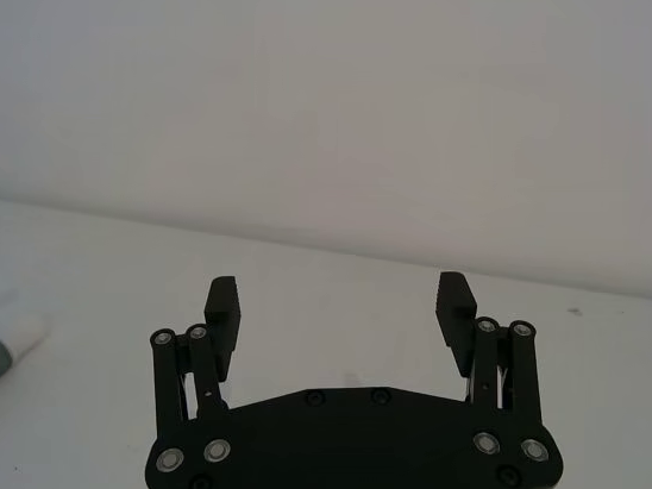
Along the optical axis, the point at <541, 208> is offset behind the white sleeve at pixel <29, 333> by 3 inches.
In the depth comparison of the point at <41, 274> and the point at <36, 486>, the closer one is the point at <36, 486>.
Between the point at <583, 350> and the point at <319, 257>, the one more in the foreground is the point at <583, 350>.
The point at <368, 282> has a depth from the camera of 15 inches.
